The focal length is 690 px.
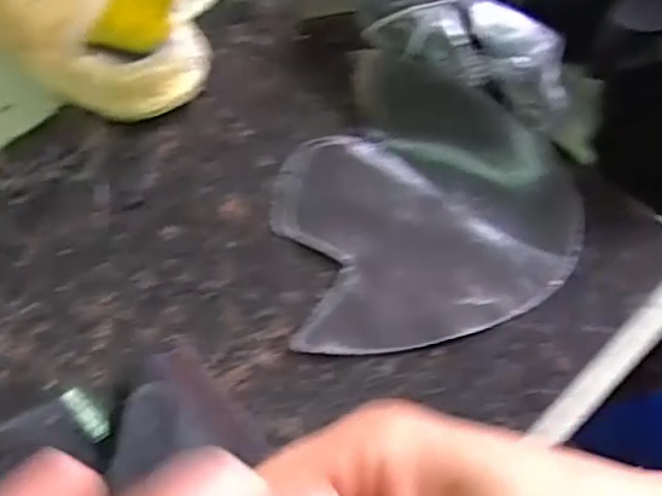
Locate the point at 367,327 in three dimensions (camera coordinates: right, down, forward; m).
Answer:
(0.021, 0.045, 0.392)

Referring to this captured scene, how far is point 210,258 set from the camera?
41.5 centimetres

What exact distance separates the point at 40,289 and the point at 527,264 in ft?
0.945

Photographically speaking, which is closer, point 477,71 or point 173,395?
point 173,395

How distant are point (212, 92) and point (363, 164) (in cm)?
12.0

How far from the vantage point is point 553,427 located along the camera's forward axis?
1.287 feet

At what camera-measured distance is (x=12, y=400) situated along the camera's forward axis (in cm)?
37.7

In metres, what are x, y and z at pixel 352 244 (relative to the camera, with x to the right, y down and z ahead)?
(0.013, -0.002, 0.413)

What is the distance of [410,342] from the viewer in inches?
15.32

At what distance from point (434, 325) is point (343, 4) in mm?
234

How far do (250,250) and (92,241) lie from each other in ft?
0.321

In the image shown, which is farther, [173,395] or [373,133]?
[373,133]

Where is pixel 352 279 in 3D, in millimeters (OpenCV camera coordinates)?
(12, 18, 404)

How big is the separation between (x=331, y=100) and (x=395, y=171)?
70mm

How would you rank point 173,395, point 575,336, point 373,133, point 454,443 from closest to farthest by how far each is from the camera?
point 454,443
point 173,395
point 575,336
point 373,133

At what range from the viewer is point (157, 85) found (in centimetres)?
44.1

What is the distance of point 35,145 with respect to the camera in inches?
17.89

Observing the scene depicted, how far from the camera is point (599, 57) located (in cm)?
41.7

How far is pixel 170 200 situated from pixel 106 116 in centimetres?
7.5

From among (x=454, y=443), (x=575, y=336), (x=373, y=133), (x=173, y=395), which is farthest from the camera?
(x=373, y=133)

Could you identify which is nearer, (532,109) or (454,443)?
(454,443)

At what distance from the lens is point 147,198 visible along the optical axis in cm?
43.7

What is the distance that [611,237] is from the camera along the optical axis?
414 mm
